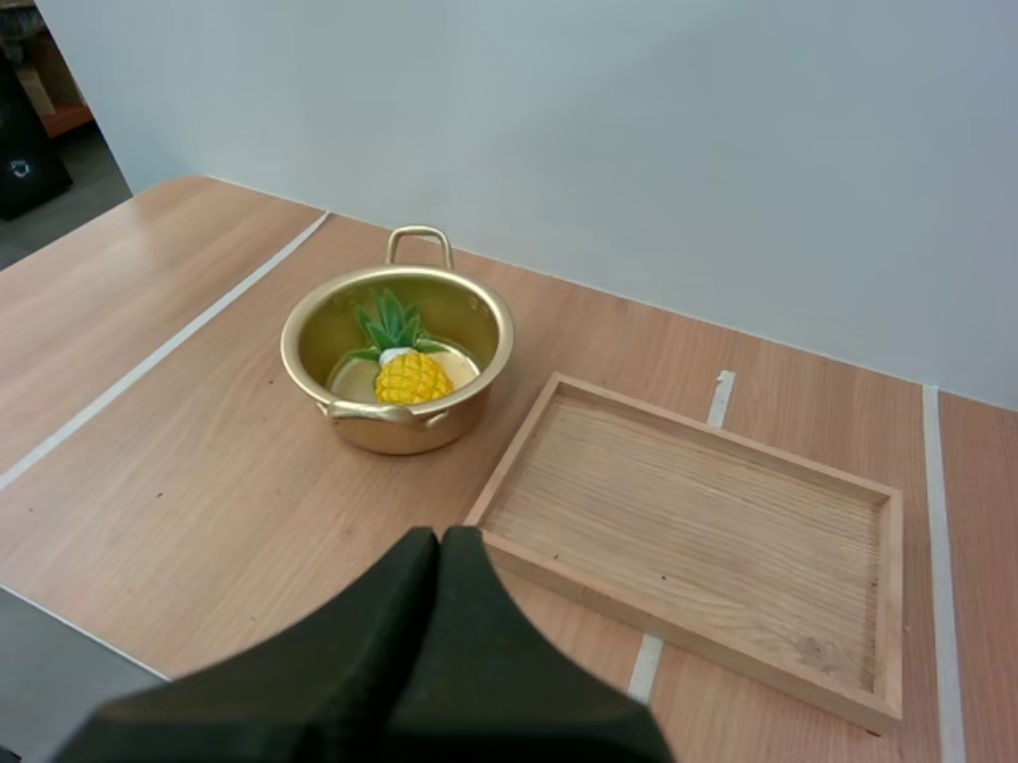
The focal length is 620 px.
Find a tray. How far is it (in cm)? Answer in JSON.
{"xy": [700, 539], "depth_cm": 40.5}
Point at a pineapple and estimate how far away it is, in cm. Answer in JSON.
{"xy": [409, 374], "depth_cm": 43.2}
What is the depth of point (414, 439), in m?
0.430
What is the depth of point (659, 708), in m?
0.339
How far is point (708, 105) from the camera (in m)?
0.449
